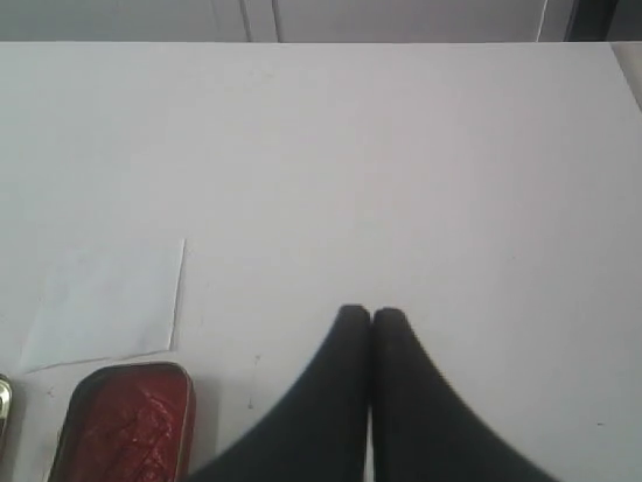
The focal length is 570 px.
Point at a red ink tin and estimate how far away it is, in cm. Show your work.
Position in the image: (123, 433)
Opposite edges: (62, 430), (192, 430)
Size in the image = 192 - 62 = 130 px
Physical size ~ 8.5 cm
Distance from the camera = focal length * physical size / size in the image = 570 * 8.5 / 130 = 37.3 cm
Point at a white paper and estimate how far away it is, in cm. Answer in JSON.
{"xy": [106, 302], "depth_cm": 48.0}
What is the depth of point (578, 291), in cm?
45.9
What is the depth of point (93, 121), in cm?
63.2
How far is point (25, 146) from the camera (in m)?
0.612
